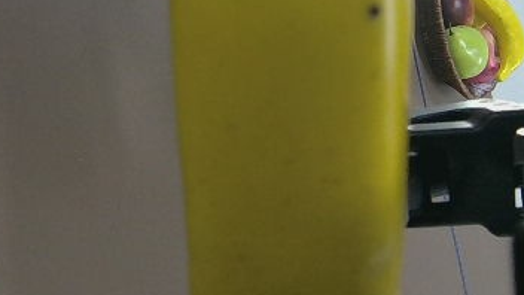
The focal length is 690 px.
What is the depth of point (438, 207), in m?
0.22
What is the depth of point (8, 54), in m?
0.38
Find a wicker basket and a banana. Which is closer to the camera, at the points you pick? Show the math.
Wicker basket: at (430, 30), depth ≈ 98.1 cm
Banana: at (292, 8), depth ≈ 10.7 cm
Compare the depths: 10.7 < 98.1
Closer: banana
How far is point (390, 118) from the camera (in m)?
0.12
